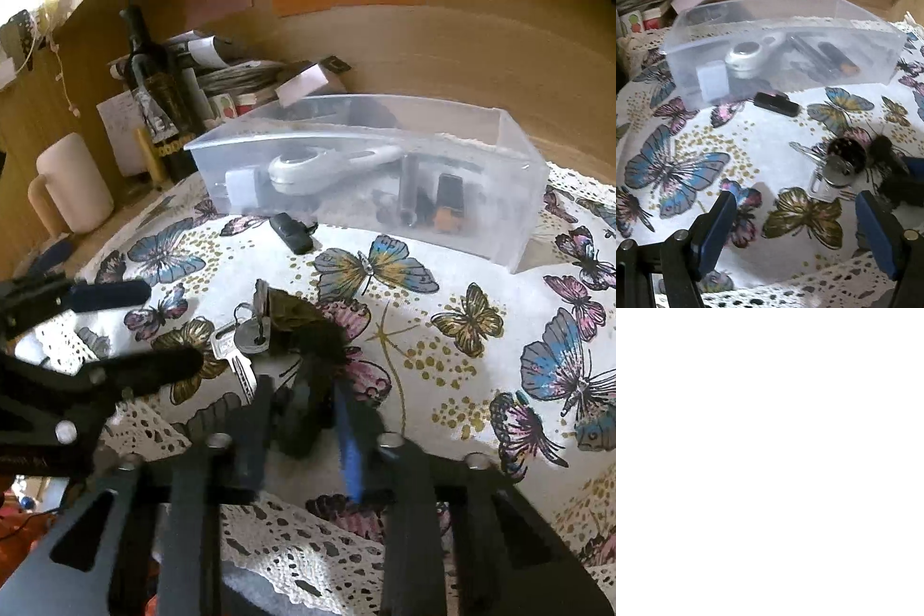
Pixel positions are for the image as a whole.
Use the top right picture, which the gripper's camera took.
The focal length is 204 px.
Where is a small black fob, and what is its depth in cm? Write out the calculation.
Location: (777, 104)
Opposite edges: (754, 96), (800, 109)
Size in the image = √((800 − 754)² + (109 − 96)²) = 48 px
Actual size ≈ 4.7 cm
Depth = focal length × actual size ÷ size in the image = 204 × 4.7 ÷ 48 = 20.0 cm
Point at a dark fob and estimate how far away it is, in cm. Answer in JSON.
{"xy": [841, 161], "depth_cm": 15.2}
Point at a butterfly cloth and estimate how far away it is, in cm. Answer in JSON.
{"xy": [763, 139], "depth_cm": 17.1}
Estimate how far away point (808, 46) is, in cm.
17.3
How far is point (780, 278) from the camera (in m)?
0.103
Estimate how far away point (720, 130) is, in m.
0.171
